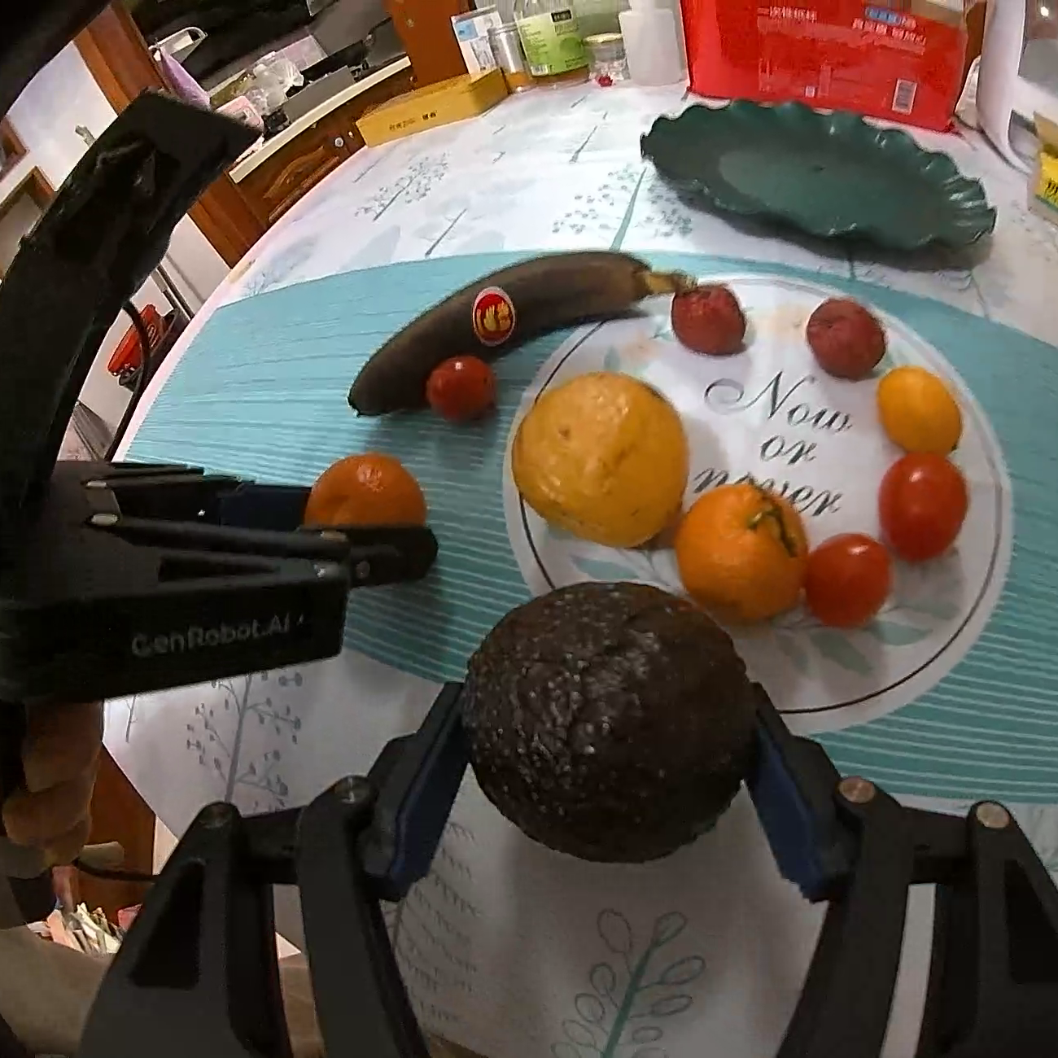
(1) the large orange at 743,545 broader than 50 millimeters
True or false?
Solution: false
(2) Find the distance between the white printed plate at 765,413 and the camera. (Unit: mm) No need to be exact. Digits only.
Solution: 177
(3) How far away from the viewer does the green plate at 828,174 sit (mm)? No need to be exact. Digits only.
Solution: 232
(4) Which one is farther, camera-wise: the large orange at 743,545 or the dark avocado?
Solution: large orange
